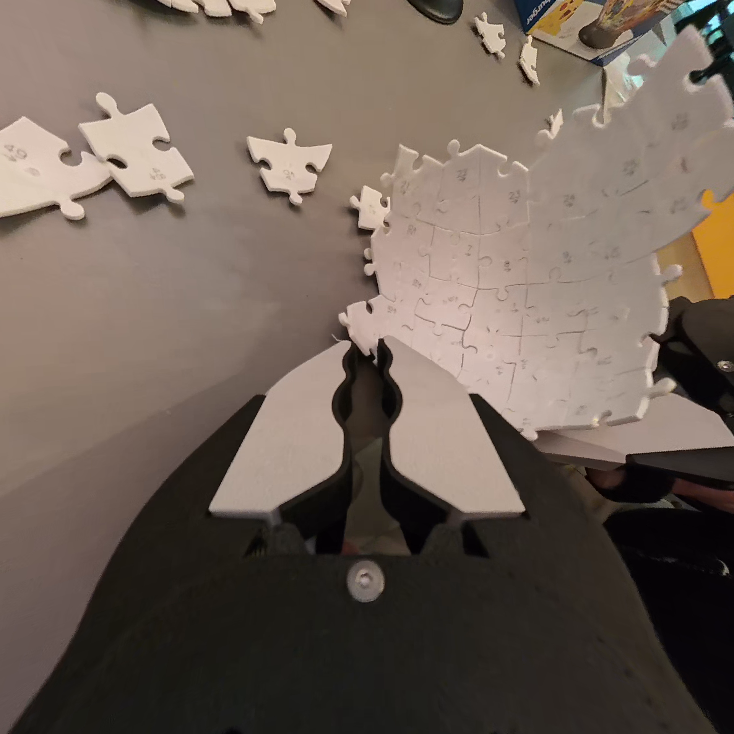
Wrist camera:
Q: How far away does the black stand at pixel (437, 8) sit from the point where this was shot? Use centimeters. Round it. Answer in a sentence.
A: The depth of the black stand at pixel (437, 8) is 21 cm.
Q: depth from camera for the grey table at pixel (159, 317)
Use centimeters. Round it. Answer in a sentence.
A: From the lens, the grey table at pixel (159, 317) is about 11 cm away.
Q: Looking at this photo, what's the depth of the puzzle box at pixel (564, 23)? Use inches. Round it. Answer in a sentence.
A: Relative to the camera, the puzzle box at pixel (564, 23) sits at a depth of 11 in.
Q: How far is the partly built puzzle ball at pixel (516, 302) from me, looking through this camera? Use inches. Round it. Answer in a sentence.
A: The range from the camera to the partly built puzzle ball at pixel (516, 302) is 5 in.
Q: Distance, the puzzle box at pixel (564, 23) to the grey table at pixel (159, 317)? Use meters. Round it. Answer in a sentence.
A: The estimated distance from the grey table at pixel (159, 317) to the puzzle box at pixel (564, 23) is 0.44 m.
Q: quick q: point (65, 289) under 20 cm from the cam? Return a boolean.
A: true
